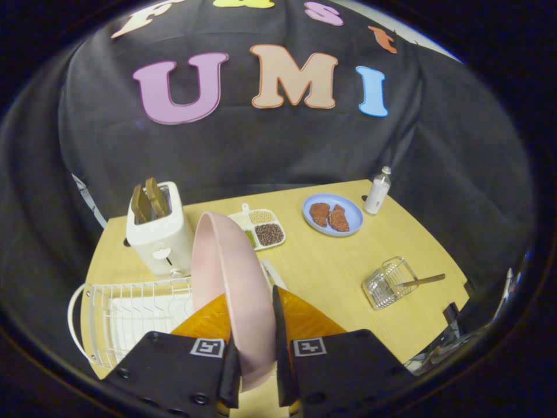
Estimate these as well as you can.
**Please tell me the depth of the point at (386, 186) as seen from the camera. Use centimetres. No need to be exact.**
59

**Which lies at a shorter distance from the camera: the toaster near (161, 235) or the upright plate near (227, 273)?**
upright plate

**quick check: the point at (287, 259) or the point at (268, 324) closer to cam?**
point at (268, 324)

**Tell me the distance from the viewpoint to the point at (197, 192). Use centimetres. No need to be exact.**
73

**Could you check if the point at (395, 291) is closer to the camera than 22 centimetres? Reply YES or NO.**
NO

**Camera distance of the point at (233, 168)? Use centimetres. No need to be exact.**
72

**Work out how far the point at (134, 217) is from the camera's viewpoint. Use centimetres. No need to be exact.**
29

